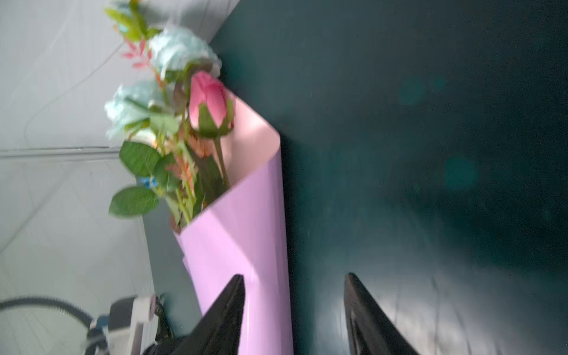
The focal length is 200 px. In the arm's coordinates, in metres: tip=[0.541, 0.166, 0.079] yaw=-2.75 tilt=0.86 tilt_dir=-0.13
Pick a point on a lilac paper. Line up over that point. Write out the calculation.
Lilac paper: pixel (233, 240)
Going straight down, the gripper lands at: (350, 246)
Error right in the picture: about -0.061 m
Error up in the picture: about 0.001 m
Picture right, in the arm's axes = (cos(yaw), sin(yaw)) = (cos(-2.75), sin(-2.75)) = (-0.924, -0.382)
Picture up, in the arm's axes = (-sin(yaw), cos(yaw)) = (0.382, -0.924)
Move = error right * picture right + error up * picture up = -0.061 * (-0.924, -0.382) + 0.001 * (0.382, -0.924) = (0.057, 0.022) m
Target = tip + move = (0.541, 0.166) + (0.057, 0.022) = (0.598, 0.188) m
Length of the move = sqrt(0.057^2 + 0.022^2) = 0.061 m
Already lined up (within 0.02 m)? 0.061 >= 0.02, so no
